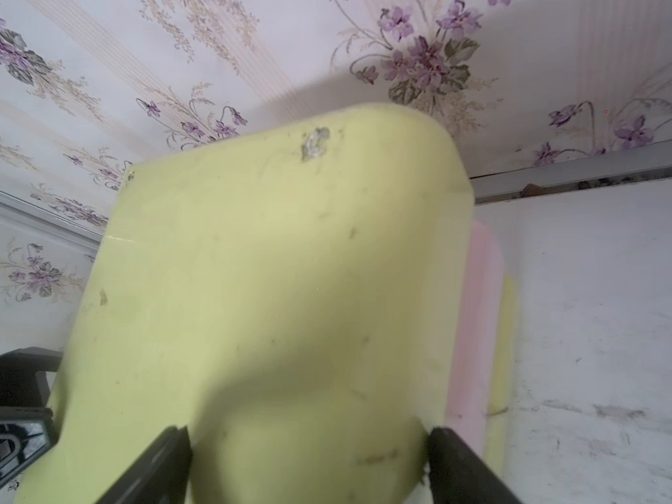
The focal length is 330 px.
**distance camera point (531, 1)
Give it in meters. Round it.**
0.21 meters.

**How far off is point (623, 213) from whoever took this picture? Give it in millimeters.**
259 millimeters.

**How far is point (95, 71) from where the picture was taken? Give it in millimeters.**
292 millimeters.

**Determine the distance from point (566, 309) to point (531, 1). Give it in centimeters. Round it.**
19 centimeters.

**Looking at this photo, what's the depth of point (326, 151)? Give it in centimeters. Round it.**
11 centimeters.

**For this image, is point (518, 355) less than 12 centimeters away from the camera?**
No.

